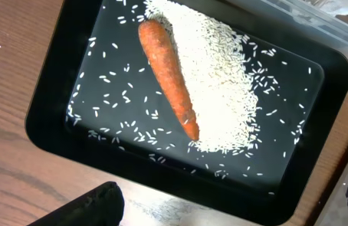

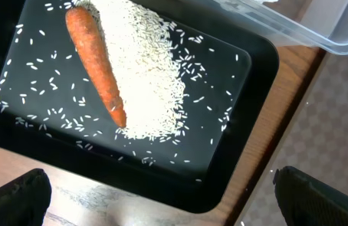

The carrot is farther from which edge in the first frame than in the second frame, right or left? Left.
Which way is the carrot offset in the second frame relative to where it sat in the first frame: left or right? Left.
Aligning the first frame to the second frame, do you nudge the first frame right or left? Left.
